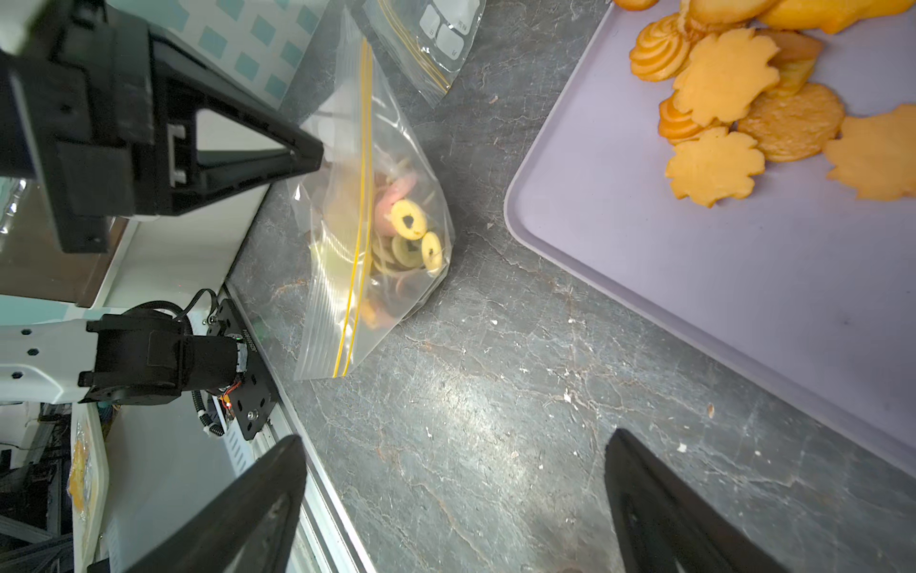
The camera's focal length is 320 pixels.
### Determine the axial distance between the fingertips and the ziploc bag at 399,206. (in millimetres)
152 millimetres

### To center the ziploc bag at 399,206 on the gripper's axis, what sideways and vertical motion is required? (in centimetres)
Left 3.6 centimetres; up 3.1 centimetres

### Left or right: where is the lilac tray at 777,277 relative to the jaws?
Right

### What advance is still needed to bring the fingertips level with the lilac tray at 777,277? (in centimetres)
9.3 centimetres

